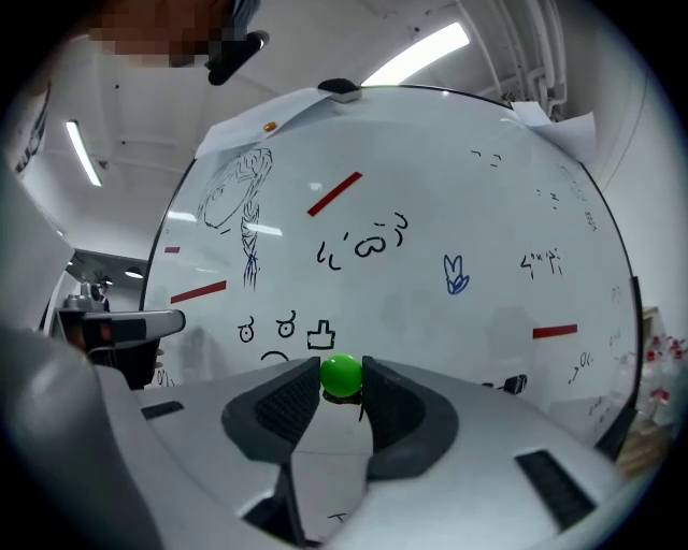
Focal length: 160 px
Of the pair the round green magnet at [341, 375] and pixel [311, 302], the one farther out is pixel [311, 302].
Of the pair pixel [295, 183] and pixel [418, 229], the one farther out is pixel [295, 183].
Of the pair pixel [304, 230] and pixel [284, 326], the one farther out is pixel [304, 230].
The camera depth at pixel [316, 181] is 0.183 m.
